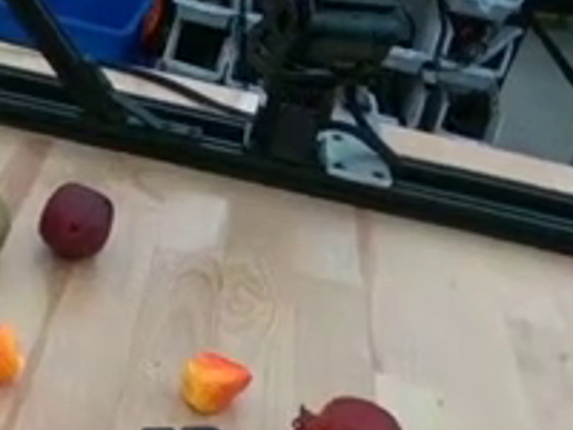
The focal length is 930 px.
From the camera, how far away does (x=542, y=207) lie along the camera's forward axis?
797mm

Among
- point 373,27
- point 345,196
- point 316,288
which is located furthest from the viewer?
point 345,196

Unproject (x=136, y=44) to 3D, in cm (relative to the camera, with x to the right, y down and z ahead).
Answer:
(-39.4, -43.8, 241.8)

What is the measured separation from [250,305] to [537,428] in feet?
0.580

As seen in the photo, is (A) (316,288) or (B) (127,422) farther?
(A) (316,288)

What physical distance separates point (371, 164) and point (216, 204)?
14.3 centimetres

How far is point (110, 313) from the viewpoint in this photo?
1.756 feet

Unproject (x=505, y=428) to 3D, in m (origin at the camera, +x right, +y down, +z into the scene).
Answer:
(0.119, 0.121, 0.547)

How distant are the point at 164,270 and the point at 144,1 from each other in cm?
199.1

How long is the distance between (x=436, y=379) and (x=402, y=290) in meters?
0.094

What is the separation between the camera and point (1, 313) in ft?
1.657

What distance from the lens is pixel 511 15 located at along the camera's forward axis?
2311mm

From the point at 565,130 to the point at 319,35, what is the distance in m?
3.001

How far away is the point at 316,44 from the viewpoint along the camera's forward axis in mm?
680

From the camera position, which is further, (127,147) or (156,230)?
(127,147)

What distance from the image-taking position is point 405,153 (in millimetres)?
836

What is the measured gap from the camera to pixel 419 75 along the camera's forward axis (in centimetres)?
234.6

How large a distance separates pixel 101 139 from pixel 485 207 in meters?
0.299

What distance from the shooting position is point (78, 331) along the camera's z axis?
51.0 centimetres

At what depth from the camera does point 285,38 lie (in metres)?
0.689

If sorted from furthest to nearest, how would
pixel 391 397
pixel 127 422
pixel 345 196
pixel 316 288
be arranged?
pixel 345 196
pixel 316 288
pixel 391 397
pixel 127 422

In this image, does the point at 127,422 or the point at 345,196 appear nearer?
the point at 127,422

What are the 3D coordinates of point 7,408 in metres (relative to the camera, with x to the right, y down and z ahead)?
(-0.138, 0.095, 0.439)
